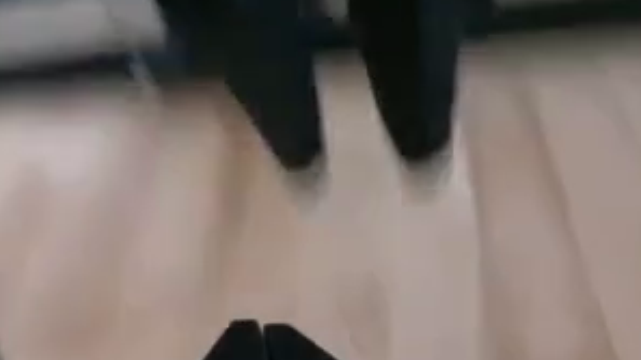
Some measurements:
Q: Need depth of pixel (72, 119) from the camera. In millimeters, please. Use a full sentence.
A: The range from the camera to pixel (72, 119) is 536 millimeters.
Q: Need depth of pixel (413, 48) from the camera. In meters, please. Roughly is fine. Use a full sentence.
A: From the viewpoint of this photo, pixel (413, 48) is 0.15 meters away.
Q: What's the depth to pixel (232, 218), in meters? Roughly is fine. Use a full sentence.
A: The camera sees pixel (232, 218) at a depth of 0.42 meters.
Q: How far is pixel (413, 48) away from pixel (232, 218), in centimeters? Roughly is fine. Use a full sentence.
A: Going straight from pixel (413, 48) to pixel (232, 218) covers 28 centimeters.
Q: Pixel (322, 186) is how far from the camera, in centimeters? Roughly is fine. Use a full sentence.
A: Pixel (322, 186) is at a depth of 43 centimeters.
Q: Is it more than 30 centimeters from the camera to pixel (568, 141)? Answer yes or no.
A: Yes.
